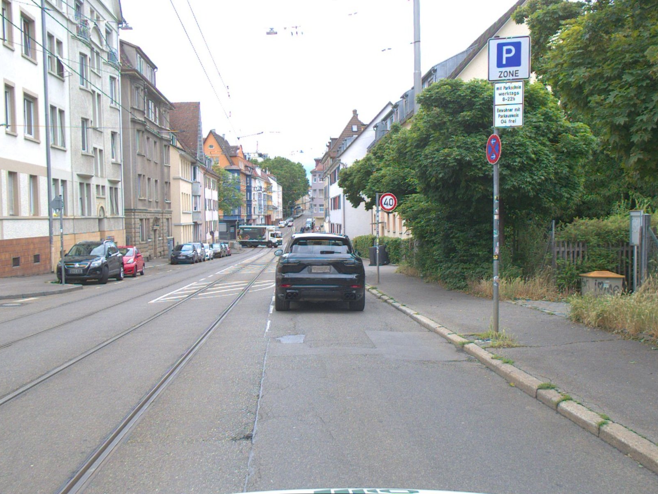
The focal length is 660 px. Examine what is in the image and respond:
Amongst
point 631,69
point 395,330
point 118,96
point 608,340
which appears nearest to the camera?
point 631,69

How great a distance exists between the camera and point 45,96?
101ft

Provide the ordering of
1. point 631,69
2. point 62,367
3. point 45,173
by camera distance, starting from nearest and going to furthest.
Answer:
1. point 631,69
2. point 62,367
3. point 45,173

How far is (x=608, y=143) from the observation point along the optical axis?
285 inches

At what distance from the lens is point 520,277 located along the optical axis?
1559 cm

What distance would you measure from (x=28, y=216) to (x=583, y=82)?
26035 millimetres

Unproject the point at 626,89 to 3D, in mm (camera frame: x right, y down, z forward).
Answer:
(3024, -1521, 6737)

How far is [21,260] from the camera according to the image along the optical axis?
2762 cm

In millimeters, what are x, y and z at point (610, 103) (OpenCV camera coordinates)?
(3005, -1459, 7061)

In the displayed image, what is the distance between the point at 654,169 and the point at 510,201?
30.9 ft

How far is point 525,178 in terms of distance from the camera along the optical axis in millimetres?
14952

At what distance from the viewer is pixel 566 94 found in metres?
8.16

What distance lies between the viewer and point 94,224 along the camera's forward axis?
124 ft

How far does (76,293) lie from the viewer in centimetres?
2067

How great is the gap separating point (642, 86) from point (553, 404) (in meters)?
3.16

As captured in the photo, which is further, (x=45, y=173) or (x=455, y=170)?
(x=45, y=173)

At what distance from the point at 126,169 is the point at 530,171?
39.4 metres

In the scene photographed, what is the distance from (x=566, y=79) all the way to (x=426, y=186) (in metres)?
10.6

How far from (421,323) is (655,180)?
5.93 m

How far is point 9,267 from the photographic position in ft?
86.7

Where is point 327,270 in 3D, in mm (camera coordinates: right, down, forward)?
(-32, 458, 13607)

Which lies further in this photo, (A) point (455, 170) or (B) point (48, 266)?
(B) point (48, 266)
